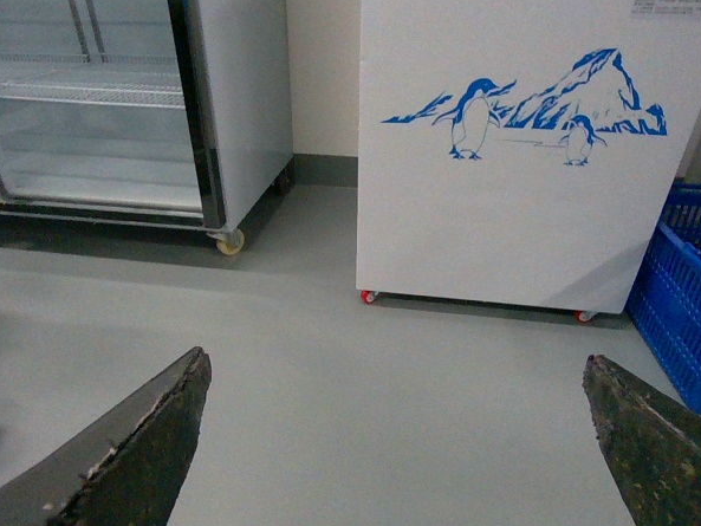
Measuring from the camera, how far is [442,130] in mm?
757

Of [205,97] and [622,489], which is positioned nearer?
[622,489]

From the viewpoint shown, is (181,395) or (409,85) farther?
(409,85)

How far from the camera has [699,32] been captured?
0.634 m

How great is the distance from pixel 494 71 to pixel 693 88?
0.280 meters

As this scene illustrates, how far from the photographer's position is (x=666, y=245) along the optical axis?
0.804 metres

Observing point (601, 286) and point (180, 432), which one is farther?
point (601, 286)

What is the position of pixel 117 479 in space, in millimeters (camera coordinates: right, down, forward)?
(-34, 31, 67)

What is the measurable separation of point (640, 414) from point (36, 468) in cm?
9.5

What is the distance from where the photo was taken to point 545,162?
75.7cm

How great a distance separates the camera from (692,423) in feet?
0.247

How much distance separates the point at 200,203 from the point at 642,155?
835 mm

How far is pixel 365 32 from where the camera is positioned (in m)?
0.699

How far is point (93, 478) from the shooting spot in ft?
0.208

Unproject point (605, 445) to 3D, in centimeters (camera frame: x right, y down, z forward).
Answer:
(5.0, 3.6, 9.1)

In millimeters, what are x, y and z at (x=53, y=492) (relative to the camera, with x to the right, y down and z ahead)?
(-39, 30, 61)

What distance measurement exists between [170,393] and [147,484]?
0.015m

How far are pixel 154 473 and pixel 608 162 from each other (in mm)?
821

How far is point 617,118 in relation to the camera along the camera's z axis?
2.312ft

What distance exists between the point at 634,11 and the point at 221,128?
2.257 ft

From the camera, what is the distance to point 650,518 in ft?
0.260
